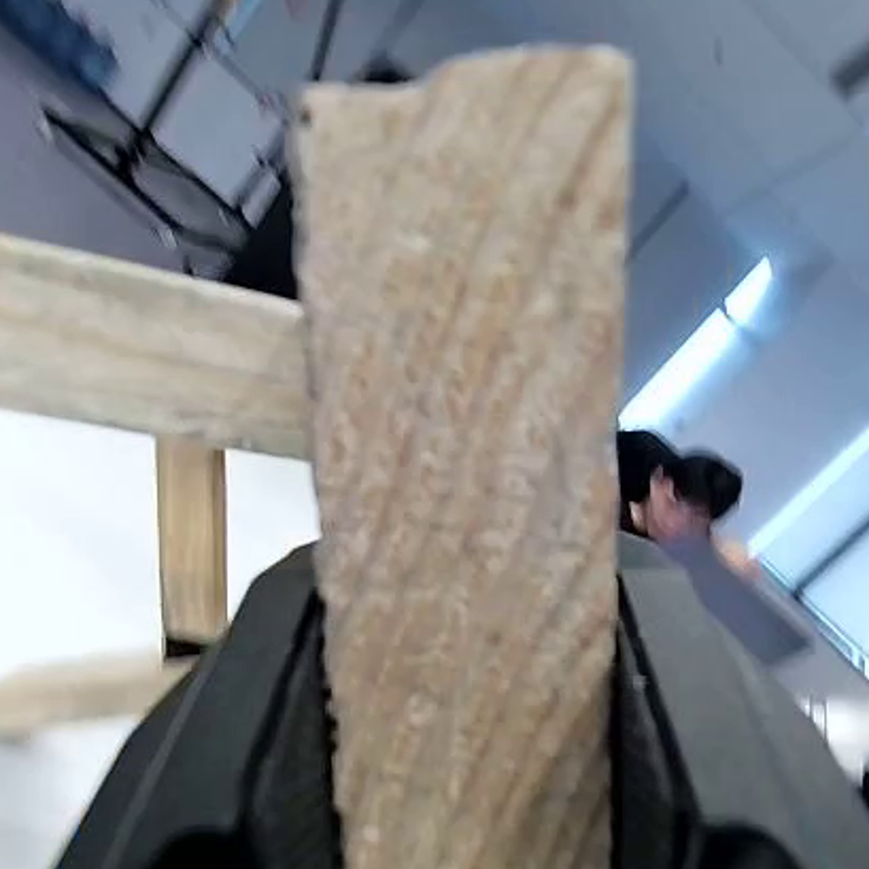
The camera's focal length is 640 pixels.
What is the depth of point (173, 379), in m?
0.081
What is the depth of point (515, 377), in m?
0.065
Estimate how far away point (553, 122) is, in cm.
6.6
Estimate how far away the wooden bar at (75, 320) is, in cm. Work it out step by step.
Physical size ≈ 2.0 cm
Edge pixels: (59, 416), (88, 253)
Apparent size = √((88 - 59)² + (416 - 253)²) = 166 px
Depth = focal length × physical size / apparent size = 640 × 2.0 / 166 = 7.7 cm
